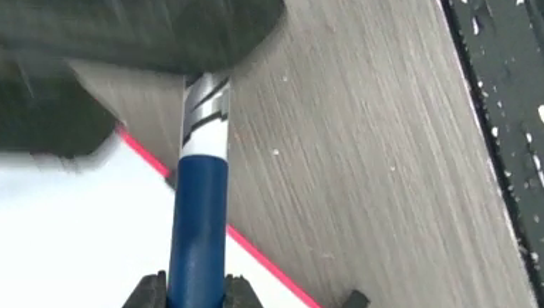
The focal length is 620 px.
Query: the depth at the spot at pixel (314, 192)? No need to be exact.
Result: Approx. 422 millimeters.
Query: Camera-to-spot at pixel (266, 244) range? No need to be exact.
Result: Approx. 427 millimeters.
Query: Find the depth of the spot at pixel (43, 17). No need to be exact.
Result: Approx. 64 millimeters.
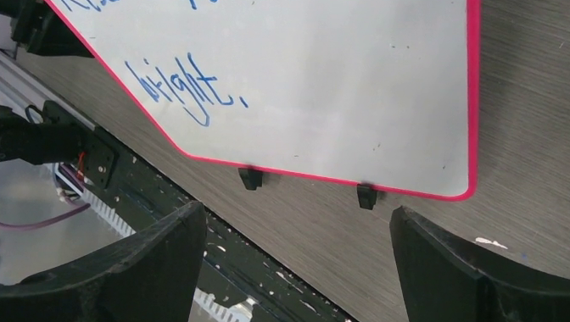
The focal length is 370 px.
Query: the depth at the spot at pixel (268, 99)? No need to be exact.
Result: Approx. 307 millimeters.
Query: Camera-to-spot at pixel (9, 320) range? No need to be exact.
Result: Approx. 53 millimeters.
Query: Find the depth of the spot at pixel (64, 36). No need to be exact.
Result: Approx. 497 millimeters.
